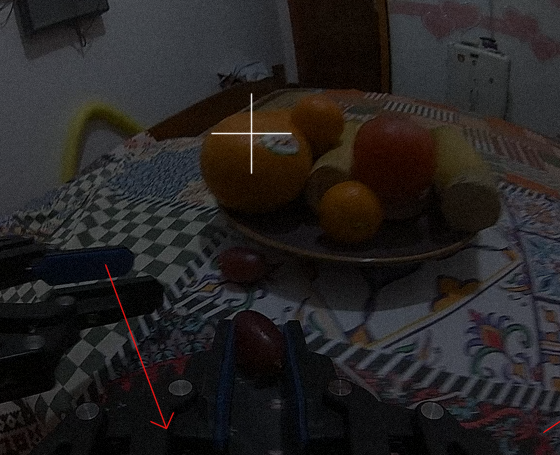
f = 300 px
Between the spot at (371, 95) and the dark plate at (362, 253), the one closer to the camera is the dark plate at (362, 253).
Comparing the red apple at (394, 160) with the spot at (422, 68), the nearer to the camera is the red apple at (394, 160).
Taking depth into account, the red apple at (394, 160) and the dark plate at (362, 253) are 5.0 centimetres apart.
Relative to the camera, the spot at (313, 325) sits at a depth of 13.9 centimetres.
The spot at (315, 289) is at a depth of 15.7 centimetres.
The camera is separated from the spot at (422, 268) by 16.2 centimetres.
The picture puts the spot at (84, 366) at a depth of 12.3 centimetres.
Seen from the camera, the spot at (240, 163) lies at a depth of 15.8 centimetres.
